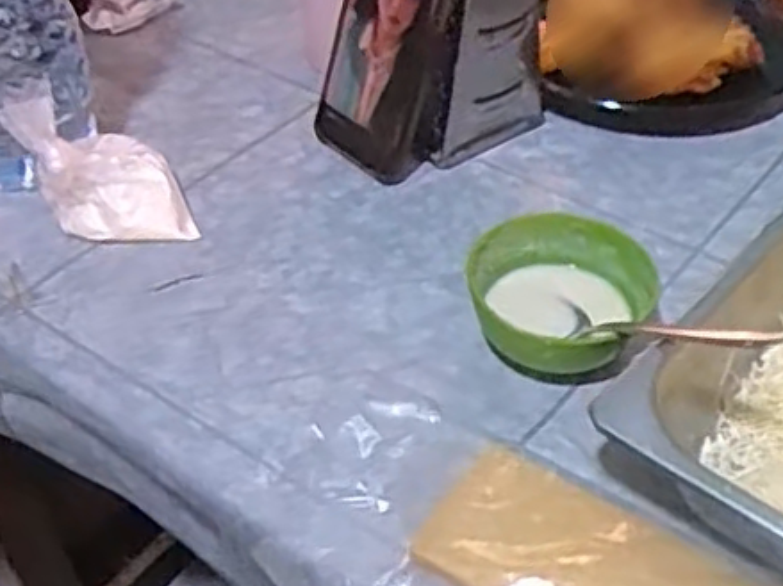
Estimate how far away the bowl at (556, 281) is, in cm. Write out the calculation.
Edges: (466, 287), (661, 287)
Actual size ≈ 10.0 cm
Apparent size = 661 - 466 = 195 px
Focal length ≈ 1030 px
Depth = focal length · actual size / apparent size = 1030 · 10.0 / 195 = 52.8 cm
